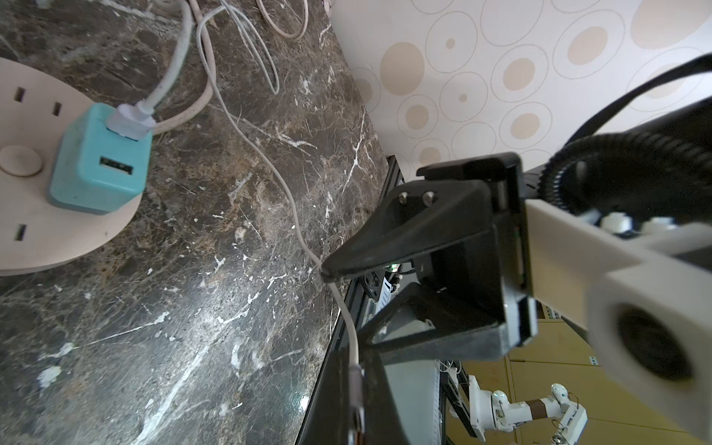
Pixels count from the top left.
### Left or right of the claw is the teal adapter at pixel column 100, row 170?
The teal adapter at pixel column 100, row 170? left.

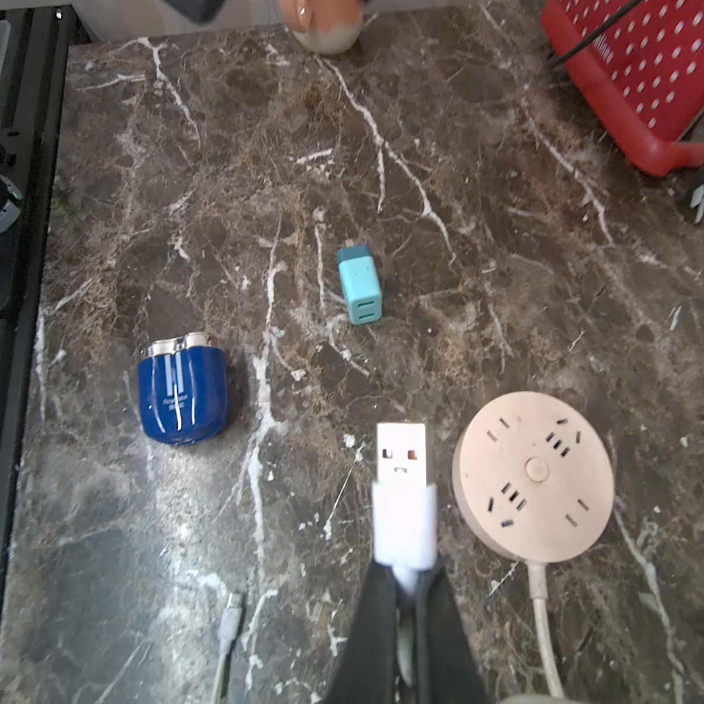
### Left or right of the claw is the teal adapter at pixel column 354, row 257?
The teal adapter at pixel column 354, row 257? left.

